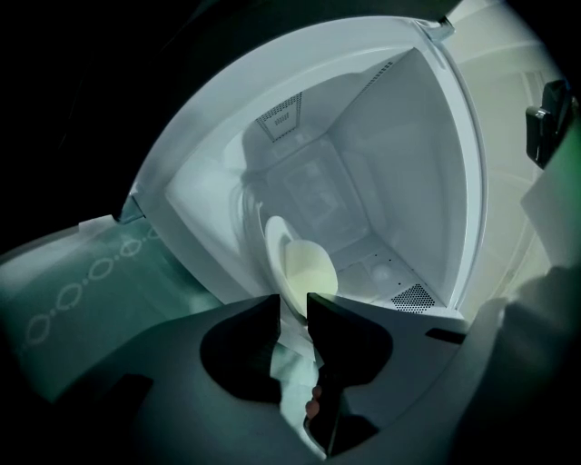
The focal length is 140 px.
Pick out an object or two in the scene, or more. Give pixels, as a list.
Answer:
- open microwave [398, 164]
- white plate [271, 238]
- food [310, 273]

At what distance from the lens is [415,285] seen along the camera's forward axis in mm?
179

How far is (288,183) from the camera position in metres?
0.32

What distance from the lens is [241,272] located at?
94 mm

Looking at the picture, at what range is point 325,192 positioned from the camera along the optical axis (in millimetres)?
328

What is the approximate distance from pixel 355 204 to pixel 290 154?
20.4cm

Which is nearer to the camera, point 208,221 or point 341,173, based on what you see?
point 208,221

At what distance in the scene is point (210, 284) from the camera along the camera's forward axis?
92 mm

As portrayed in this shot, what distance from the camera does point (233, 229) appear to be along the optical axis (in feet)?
0.35

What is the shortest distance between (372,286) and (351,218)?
0.600ft

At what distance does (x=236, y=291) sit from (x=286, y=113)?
0.659ft

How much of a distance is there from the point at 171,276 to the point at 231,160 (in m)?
0.12

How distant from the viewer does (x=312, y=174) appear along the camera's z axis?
31.1 cm

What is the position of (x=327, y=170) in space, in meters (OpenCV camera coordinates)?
(0.085, -0.144, 0.305)

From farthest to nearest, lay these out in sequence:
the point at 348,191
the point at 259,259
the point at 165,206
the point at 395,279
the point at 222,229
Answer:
1. the point at 348,191
2. the point at 395,279
3. the point at 259,259
4. the point at 222,229
5. the point at 165,206

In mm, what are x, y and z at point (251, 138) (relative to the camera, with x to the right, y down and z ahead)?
(-50, -117, 151)

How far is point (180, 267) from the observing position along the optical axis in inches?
3.75

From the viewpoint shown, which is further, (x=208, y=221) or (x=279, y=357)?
(x=279, y=357)
